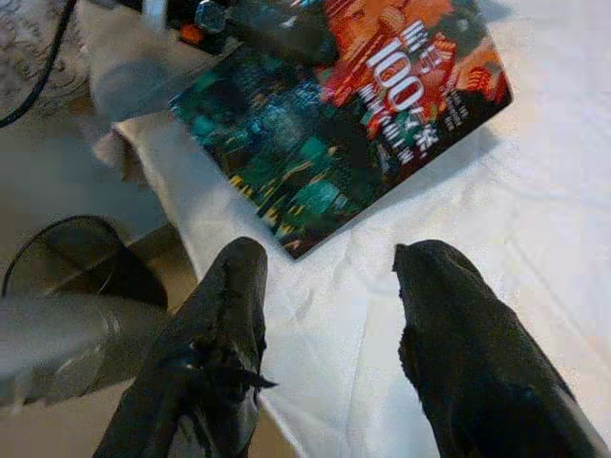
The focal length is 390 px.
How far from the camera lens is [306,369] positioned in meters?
0.281

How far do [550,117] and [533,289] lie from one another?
164mm

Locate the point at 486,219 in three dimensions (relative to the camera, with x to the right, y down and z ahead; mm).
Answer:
(137, -4, 286)

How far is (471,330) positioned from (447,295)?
10 millimetres

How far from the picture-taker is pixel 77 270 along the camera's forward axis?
3.091 feet

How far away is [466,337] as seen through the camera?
0.214 ft

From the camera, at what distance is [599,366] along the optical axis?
22.3 cm

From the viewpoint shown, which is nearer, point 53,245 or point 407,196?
point 407,196

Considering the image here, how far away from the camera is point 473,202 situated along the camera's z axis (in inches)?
11.64

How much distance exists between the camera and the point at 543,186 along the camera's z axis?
11.50 inches

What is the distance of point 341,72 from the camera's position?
0.871 ft

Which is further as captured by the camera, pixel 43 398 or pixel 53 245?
pixel 53 245

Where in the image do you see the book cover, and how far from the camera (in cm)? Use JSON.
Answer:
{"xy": [352, 105], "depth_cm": 27.2}

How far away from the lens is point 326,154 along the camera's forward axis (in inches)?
11.07

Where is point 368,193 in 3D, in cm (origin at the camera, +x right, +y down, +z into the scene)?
(4.9, -2.4, 29.2)

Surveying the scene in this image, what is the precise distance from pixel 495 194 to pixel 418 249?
238mm

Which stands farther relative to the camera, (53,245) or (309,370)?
(53,245)

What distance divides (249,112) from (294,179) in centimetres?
5.8
